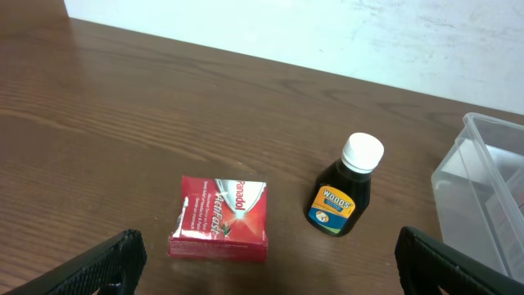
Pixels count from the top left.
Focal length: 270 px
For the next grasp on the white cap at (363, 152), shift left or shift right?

Compared with the jaws, the white cap at (363, 152) is off to the right.

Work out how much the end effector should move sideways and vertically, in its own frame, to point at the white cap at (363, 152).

To center the white cap at (363, 152) on the tool axis, the gripper moves 80 mm right and 25 mm down.

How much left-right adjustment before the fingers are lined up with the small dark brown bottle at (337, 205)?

The horizontal offset in the image from the tool tip to the small dark brown bottle at (337, 205) is 69 mm right.

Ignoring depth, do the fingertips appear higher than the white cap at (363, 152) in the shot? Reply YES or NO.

NO.

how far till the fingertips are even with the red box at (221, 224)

The forward offset of the red box at (221, 224) from the gripper's fingertips along the approach axis is 109 mm.

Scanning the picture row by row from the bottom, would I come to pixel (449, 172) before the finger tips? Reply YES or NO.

NO.

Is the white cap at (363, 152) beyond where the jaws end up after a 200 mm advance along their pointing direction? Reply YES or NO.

NO

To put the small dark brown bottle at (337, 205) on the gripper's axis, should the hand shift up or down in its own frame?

For pointing at the small dark brown bottle at (337, 205), the required vertical shift in the tool frame is down.

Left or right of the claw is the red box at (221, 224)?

For alignment with the red box at (221, 224), the direction of travel is left.

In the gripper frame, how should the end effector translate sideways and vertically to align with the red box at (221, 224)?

Aligning the claw with the red box at (221, 224) in the gripper frame takes 37 mm left and 90 mm down.

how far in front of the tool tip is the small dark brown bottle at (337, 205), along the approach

Along where the gripper points, the separation between its tips and the small dark brown bottle at (337, 205) is 128 mm.

